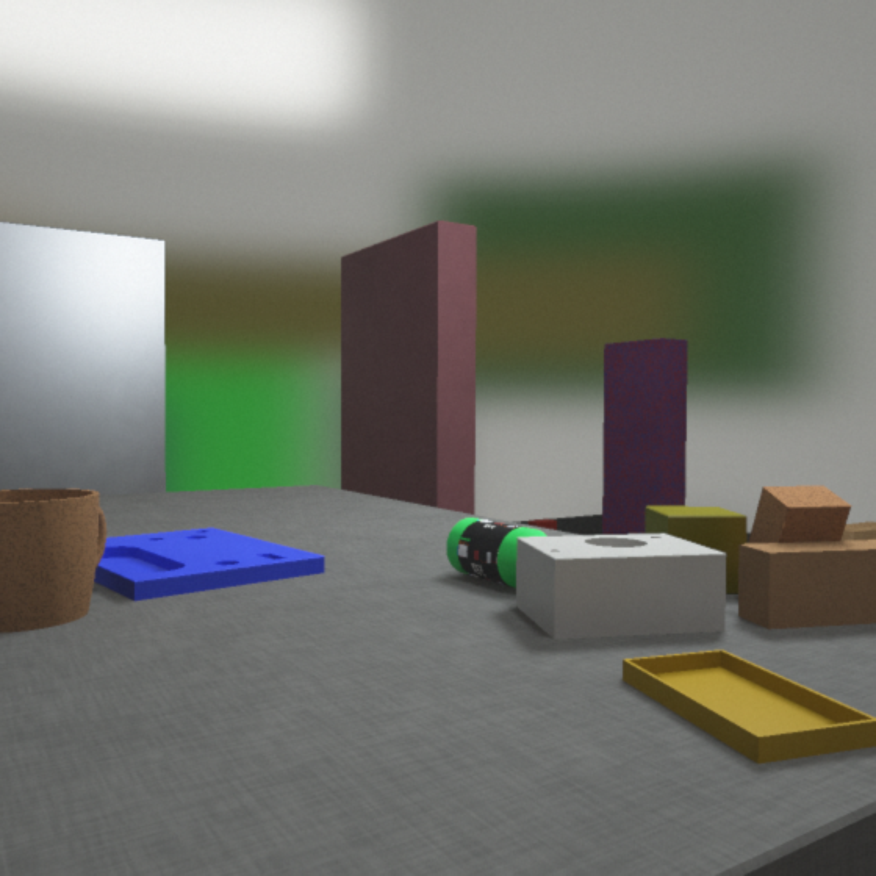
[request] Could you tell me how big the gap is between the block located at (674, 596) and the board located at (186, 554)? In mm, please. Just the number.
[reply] 175
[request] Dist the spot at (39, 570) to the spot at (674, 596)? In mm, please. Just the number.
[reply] 363
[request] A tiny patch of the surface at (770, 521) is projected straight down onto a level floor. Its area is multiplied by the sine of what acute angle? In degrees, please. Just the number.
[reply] 0
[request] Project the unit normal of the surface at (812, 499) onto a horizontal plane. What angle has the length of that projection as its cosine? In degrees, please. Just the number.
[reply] 67
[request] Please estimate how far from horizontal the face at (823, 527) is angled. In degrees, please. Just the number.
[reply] 69
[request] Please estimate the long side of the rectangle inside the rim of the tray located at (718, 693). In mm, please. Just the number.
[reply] 91
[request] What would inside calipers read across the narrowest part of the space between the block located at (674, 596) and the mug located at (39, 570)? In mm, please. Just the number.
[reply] 264
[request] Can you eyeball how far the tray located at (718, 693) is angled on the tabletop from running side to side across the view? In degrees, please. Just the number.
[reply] 73
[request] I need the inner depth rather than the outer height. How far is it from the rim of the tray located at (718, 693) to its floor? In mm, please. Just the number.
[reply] 8
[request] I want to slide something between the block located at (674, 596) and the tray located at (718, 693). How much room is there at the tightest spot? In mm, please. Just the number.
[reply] 64
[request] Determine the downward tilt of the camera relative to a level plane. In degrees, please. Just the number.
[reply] 2
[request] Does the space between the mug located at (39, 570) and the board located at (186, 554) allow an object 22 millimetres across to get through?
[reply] No.
